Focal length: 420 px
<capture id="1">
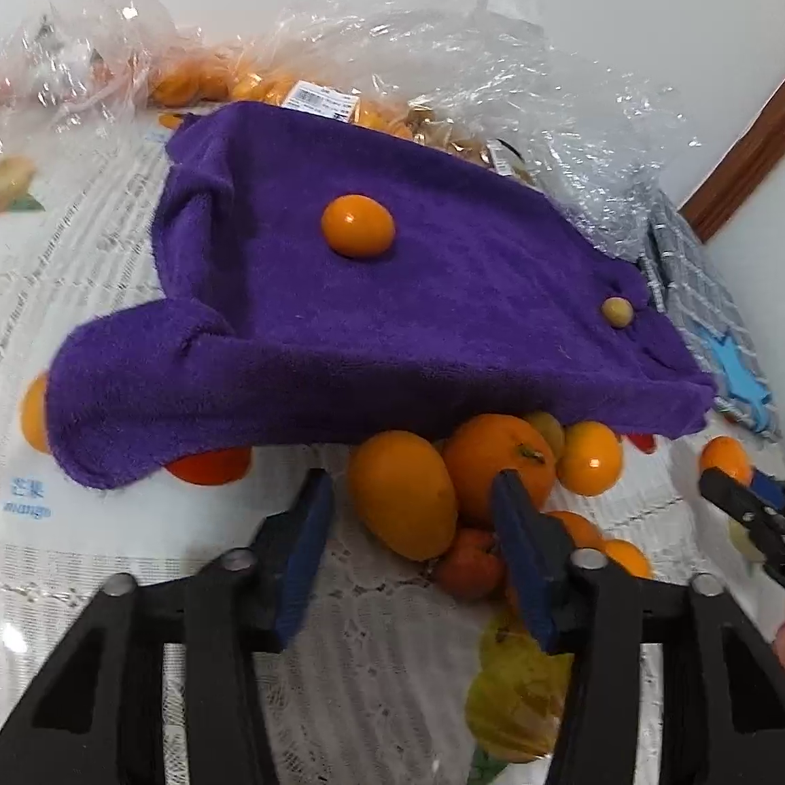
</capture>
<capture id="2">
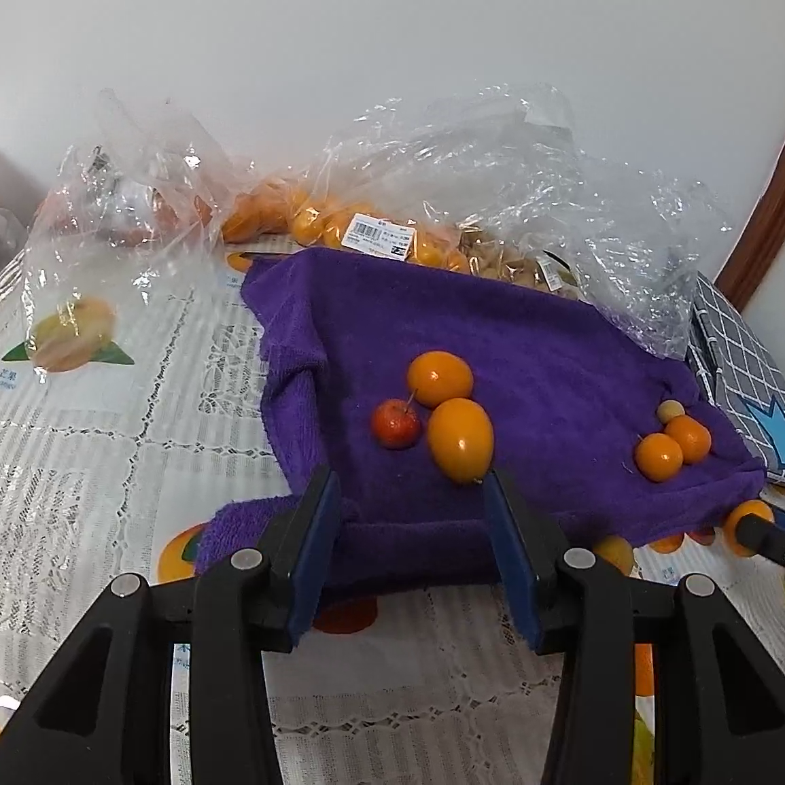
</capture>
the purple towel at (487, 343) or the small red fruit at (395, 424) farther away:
the purple towel
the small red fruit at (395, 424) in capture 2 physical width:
24 mm
